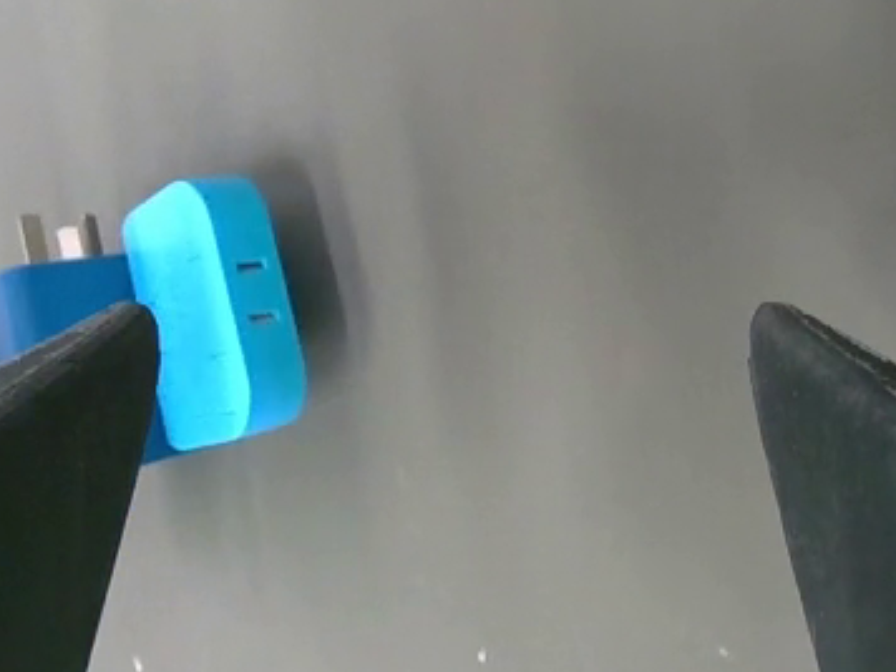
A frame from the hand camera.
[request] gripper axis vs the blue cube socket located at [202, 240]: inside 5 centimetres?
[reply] no
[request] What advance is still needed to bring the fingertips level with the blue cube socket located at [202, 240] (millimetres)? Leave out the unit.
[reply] 63
